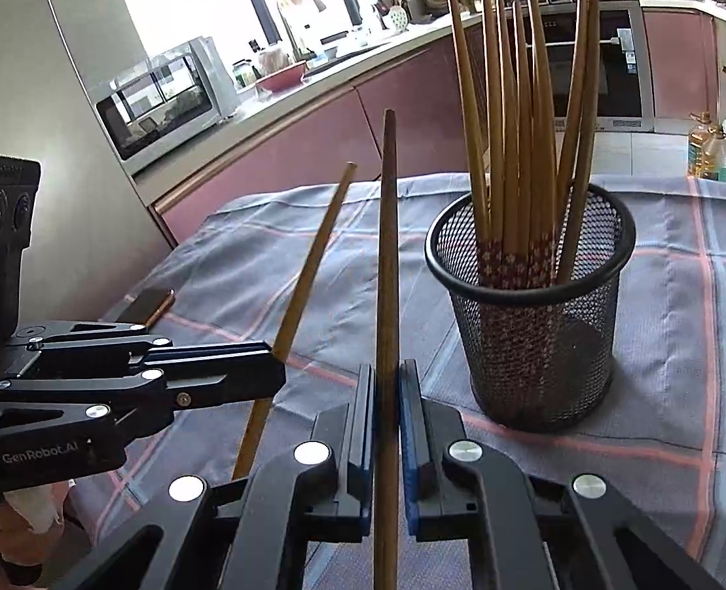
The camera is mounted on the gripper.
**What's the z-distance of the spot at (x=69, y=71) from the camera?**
17.4 inches

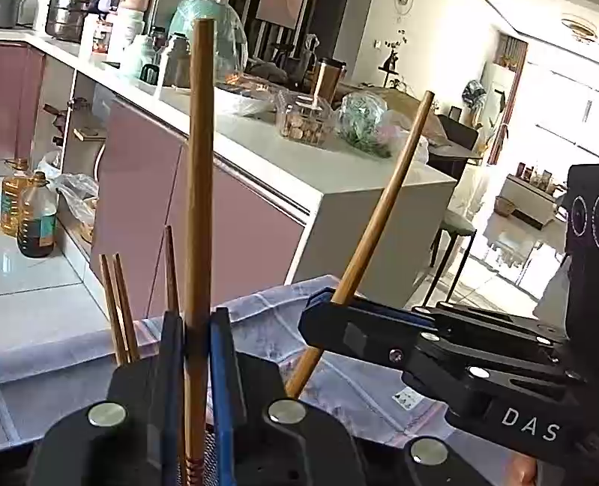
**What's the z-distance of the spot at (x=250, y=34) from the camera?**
139.9 inches

